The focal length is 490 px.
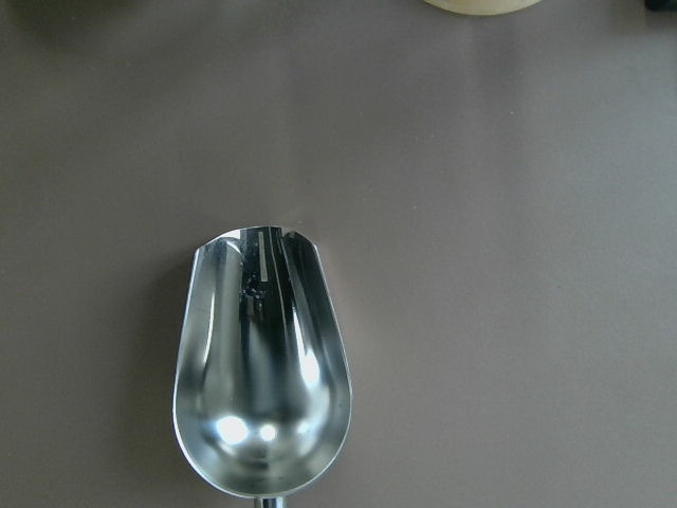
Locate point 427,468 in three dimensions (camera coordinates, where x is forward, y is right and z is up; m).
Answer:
(0.307, 0.055, -0.136)

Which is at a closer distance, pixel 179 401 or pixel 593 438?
pixel 179 401

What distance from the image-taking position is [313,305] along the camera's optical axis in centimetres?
28.7

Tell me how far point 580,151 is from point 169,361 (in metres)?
0.284

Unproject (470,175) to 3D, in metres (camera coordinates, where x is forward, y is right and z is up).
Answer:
(0.300, 0.080, 0.047)

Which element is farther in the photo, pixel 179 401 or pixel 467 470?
pixel 467 470

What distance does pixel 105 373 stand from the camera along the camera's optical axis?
0.303m

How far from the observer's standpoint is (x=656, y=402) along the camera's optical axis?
0.308 metres

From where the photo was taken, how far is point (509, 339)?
30.5cm

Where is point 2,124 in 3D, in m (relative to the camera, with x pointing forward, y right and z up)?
(0.295, -0.204, 0.078)

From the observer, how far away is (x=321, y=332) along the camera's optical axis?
287 millimetres

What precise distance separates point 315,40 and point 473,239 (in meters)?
0.154

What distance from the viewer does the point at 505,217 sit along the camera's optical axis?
0.988 feet

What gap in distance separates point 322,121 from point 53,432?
0.255 metres

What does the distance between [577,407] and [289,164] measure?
0.235 meters

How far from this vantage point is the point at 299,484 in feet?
0.917

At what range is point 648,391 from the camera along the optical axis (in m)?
0.307

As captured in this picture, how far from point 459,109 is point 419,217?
0.070 m

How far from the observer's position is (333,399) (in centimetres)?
28.8

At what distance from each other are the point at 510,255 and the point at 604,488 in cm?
16.1
